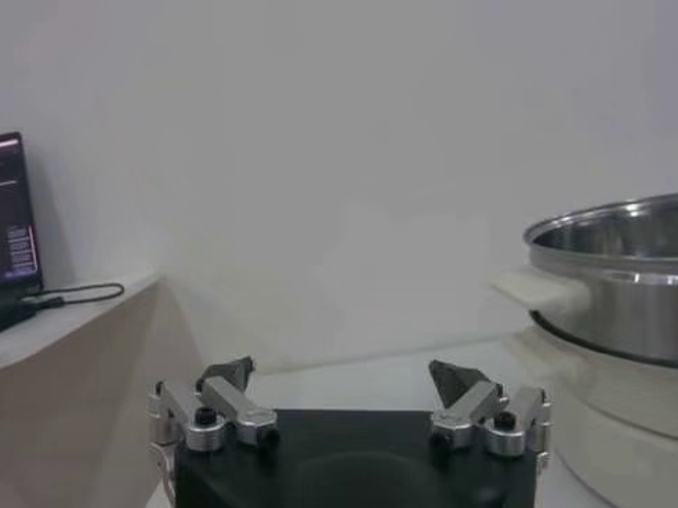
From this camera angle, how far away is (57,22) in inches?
26.26

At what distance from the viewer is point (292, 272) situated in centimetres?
72.4

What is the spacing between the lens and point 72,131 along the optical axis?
693mm

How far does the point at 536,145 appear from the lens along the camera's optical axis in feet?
2.228

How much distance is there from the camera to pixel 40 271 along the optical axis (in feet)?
2.241

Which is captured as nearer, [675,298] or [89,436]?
[675,298]

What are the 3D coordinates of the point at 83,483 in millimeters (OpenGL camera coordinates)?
(-471, -423, -812)

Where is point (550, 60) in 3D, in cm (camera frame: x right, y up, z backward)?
(30.3, 27.8, -65.8)

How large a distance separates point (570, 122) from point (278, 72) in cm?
43.7

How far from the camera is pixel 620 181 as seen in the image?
682 mm

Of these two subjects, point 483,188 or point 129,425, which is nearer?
point 483,188

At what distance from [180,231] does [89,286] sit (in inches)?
6.11

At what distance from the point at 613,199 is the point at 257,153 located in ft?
1.775

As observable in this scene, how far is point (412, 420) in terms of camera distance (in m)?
0.171

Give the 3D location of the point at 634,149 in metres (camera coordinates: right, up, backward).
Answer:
(0.432, 0.152, -0.673)

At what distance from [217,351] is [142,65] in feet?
1.521

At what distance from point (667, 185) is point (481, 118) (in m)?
0.292

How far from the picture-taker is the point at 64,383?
77.1 cm

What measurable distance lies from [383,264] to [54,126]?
0.558 m

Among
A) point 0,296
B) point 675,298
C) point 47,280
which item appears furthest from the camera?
point 47,280

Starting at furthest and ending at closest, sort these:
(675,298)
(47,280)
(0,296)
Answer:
(47,280)
(0,296)
(675,298)

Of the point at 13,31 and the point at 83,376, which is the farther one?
the point at 83,376

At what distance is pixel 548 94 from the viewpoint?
666 mm
